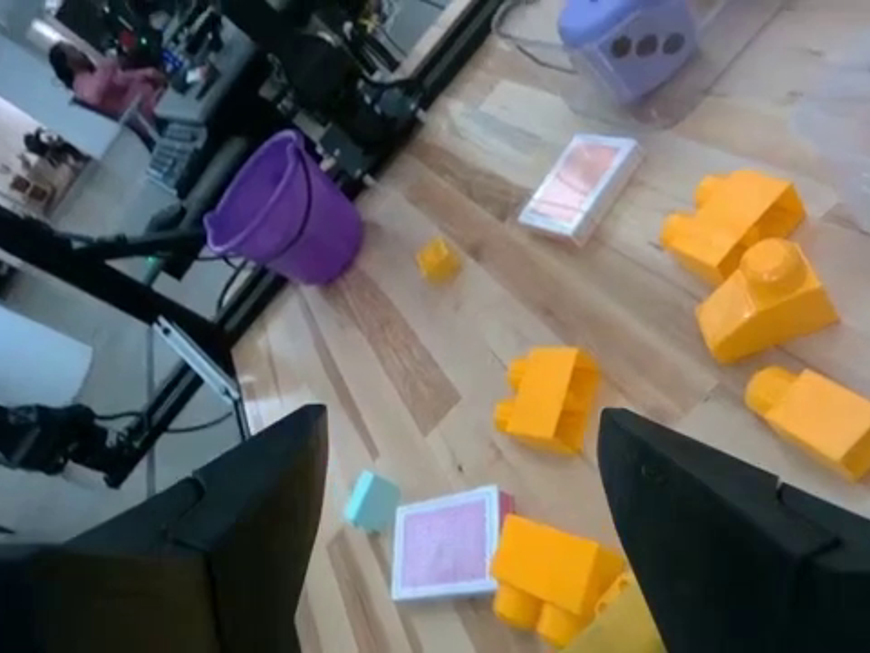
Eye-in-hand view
### What's the left-right separation from the fingertips to the small blue hollow block seen at (370, 508)?
Close to 4.2 cm to the left.

### Tool frame: the small blue hollow block seen at (370, 508)'s up/down offset from the tool axis?
I'd say 23.8 cm down.

### How far forward, along the gripper's axis, is the small blue hollow block seen at (370, 508) from the tips of the jaws?
About 28.6 cm along the axis.

